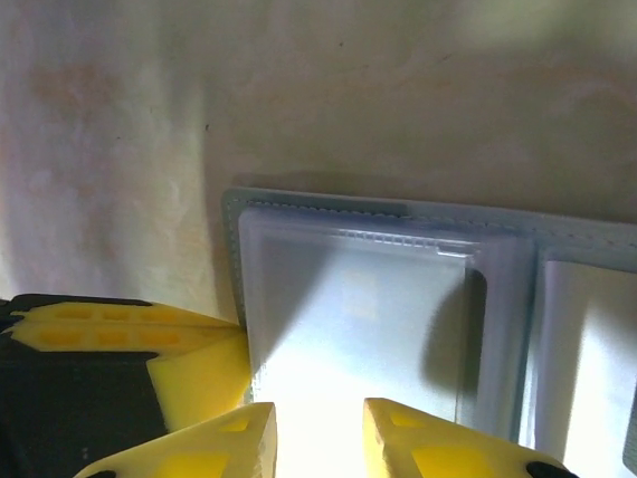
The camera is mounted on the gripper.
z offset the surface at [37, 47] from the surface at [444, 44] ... 0.097 m
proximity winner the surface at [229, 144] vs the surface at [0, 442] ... the surface at [0, 442]
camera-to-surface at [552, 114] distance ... 0.076 m
